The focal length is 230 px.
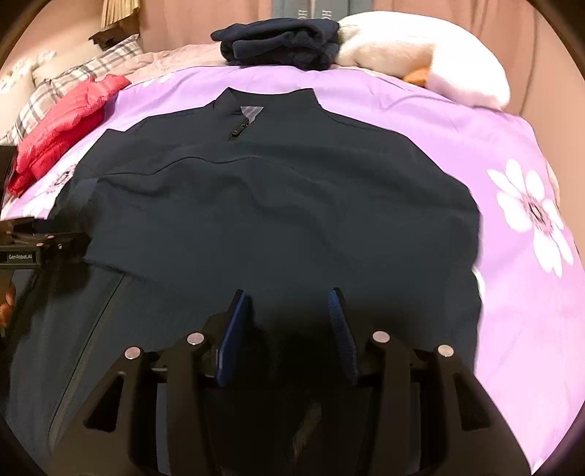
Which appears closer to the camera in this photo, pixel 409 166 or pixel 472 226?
pixel 472 226

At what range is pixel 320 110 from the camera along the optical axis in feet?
1.015

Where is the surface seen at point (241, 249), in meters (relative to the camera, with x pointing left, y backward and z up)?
(0.034, -0.154, -0.008)

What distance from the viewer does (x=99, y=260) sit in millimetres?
148

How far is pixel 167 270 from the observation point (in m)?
0.147

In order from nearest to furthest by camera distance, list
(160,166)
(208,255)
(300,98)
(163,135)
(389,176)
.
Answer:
(208,255)
(389,176)
(160,166)
(163,135)
(300,98)

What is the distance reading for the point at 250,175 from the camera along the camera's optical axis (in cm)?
18.6

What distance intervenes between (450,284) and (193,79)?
614 mm

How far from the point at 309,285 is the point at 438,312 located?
8.8 cm

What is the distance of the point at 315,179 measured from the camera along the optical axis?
0.619ft

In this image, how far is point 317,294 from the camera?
13.3 centimetres

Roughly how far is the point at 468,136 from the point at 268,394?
0.508m

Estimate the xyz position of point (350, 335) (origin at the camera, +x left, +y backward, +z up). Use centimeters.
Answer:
(-2.3, -7.9, -3.7)

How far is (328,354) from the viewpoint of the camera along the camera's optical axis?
0.380ft

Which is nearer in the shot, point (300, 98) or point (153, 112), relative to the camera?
point (300, 98)

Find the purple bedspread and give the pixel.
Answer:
(512, 154)

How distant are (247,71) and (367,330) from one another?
0.524 m

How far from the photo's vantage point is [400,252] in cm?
14.2
